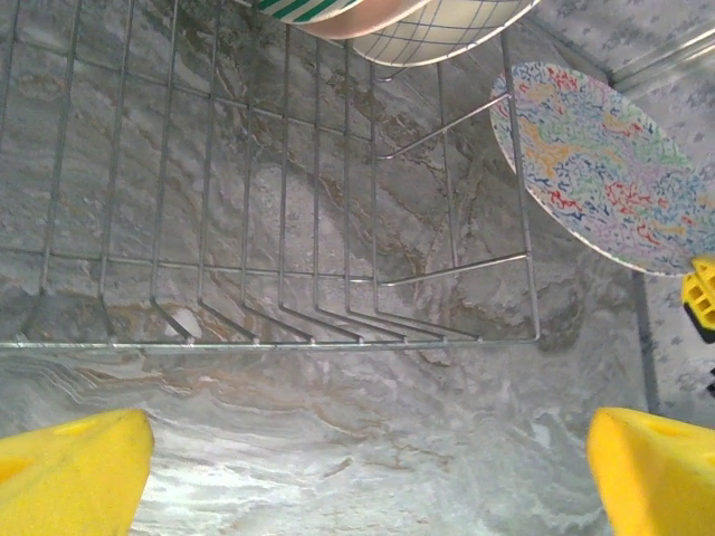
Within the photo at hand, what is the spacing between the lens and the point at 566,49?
24.44 inches

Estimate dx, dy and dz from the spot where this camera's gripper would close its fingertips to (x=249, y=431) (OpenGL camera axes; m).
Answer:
(-0.074, -0.070, -0.188)

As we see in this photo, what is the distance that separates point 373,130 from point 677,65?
22.44 inches

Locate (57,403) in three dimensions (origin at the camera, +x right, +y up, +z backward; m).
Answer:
(-0.161, -0.071, -0.228)

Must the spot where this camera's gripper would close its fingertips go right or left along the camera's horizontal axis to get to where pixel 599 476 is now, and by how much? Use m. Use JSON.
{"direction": "right", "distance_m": 0.048}

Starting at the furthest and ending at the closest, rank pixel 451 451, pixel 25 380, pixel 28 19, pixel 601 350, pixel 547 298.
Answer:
pixel 601 350
pixel 547 298
pixel 451 451
pixel 28 19
pixel 25 380

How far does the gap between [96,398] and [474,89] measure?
44.5 centimetres

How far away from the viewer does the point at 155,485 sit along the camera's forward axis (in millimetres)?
247

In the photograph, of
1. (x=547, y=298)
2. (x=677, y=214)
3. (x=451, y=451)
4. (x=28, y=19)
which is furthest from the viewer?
(x=547, y=298)

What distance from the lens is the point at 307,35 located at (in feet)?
1.19

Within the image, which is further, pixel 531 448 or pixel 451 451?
pixel 531 448

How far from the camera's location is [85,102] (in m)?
0.26

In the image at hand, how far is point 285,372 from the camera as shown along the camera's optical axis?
301 mm

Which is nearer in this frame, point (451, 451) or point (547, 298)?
point (451, 451)

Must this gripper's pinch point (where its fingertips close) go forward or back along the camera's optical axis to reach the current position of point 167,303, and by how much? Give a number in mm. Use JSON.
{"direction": "forward", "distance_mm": 174}

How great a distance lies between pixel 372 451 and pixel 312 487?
0.175ft

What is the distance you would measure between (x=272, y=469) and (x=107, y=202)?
0.19 metres

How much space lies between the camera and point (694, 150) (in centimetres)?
63.3

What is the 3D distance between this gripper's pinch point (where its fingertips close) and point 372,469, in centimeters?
26.0

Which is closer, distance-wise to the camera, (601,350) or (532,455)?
(532,455)

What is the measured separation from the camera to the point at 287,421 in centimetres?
29.6

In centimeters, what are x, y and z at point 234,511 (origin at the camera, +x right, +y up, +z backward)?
(-7.9, -15.0, -26.7)

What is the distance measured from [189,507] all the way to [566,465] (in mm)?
379

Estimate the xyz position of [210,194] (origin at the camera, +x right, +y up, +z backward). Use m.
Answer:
(-0.102, 0.050, -0.294)

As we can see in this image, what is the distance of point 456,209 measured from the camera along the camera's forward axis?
426 millimetres

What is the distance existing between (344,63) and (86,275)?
0.870 ft

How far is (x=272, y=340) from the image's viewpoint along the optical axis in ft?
0.98
